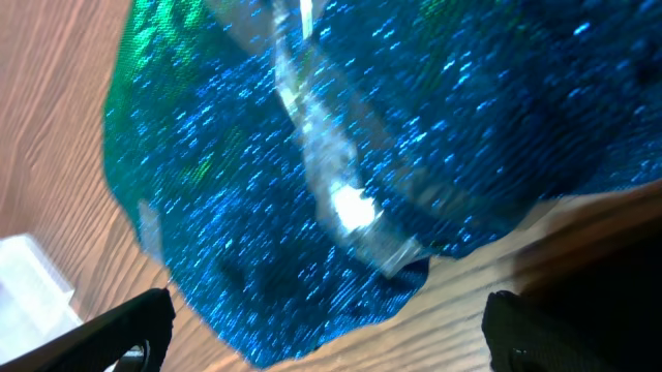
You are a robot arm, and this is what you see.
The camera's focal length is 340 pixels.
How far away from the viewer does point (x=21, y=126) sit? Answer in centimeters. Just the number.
25
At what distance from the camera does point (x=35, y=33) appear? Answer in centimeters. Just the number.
21
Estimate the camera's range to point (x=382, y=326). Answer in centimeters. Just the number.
16
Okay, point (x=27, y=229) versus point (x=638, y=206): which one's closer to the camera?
point (x=638, y=206)
